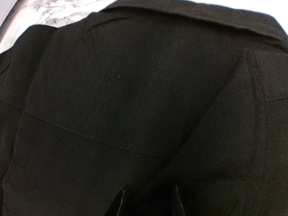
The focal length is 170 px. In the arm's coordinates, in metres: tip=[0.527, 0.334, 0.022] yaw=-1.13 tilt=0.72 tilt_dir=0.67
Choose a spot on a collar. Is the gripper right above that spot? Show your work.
Collar: at (202, 14)
Spot straight below the gripper: (147, 197)
Error right in the picture: about 0.047 m
Error up in the picture: about 0.126 m
Picture right, in the arm's axes = (cos(yaw), sin(yaw)) = (cos(-1.13), sin(-1.13)) = (0.427, -0.904)
Picture up, in the arm's axes = (-sin(yaw), cos(yaw)) = (0.904, 0.427)
Move = error right * picture right + error up * picture up = 0.047 * (0.427, -0.904) + 0.126 * (0.904, 0.427) = (0.134, 0.011) m
New position = tip + move = (0.527, 0.334) + (0.134, 0.011) = (0.661, 0.345) m
Distance to move = sqrt(0.134^2 + 0.011^2) = 0.134 m
Lined up (within 0.02 m)? 0.134 >= 0.02, so no
